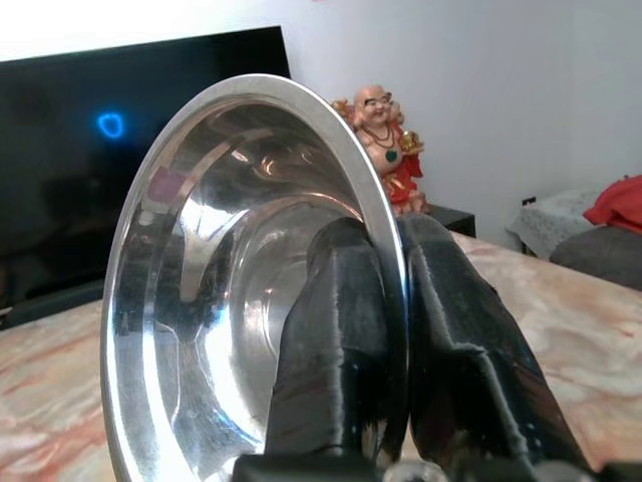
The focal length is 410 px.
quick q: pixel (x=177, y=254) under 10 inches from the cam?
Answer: yes
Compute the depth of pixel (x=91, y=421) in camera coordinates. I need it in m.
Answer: 0.408 metres
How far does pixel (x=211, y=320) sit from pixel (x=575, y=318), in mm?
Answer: 406 millimetres
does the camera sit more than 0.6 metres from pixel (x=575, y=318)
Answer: no
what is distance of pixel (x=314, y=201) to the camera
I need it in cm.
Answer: 14.1 centimetres
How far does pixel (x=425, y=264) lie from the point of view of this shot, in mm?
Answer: 67 millimetres
